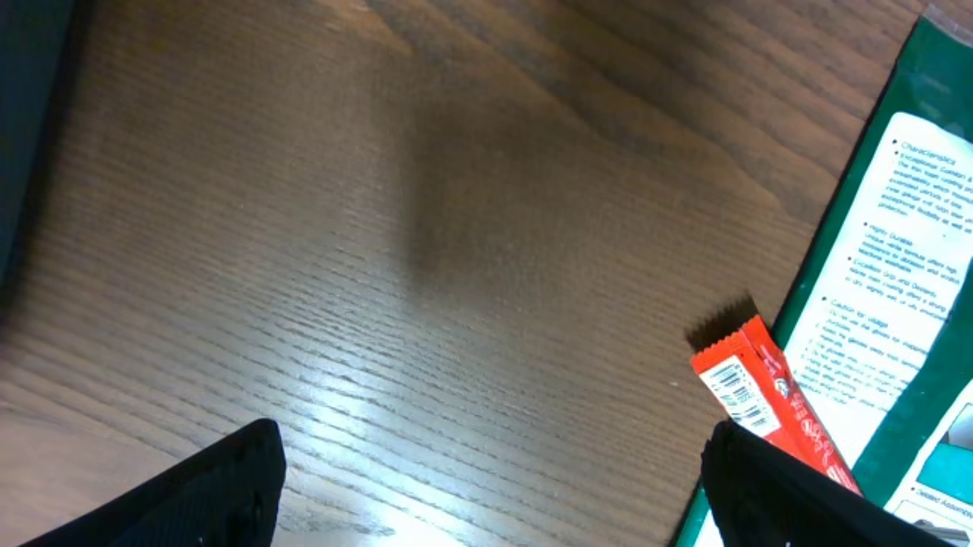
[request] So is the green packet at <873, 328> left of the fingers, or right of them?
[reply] Right.
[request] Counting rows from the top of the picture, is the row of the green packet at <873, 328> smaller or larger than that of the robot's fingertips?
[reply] Smaller.
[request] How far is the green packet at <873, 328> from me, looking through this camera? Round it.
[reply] 0.19 metres.
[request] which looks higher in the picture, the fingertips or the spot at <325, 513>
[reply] The fingertips.
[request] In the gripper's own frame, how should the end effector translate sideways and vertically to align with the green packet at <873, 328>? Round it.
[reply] Right 0.15 metres, down 0.03 metres.
